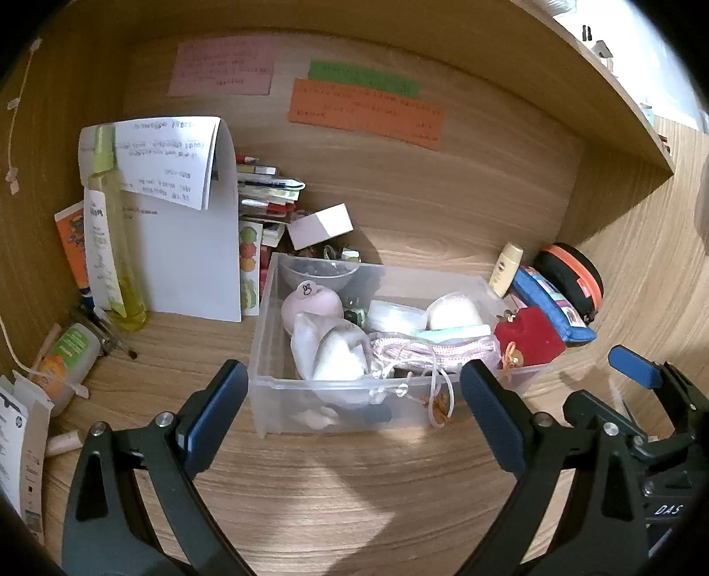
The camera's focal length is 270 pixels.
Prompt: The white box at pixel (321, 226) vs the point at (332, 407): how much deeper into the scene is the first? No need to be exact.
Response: About 14 centimeters

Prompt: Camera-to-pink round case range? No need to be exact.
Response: About 25 centimeters

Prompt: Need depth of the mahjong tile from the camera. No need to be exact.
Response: No mahjong tile visible

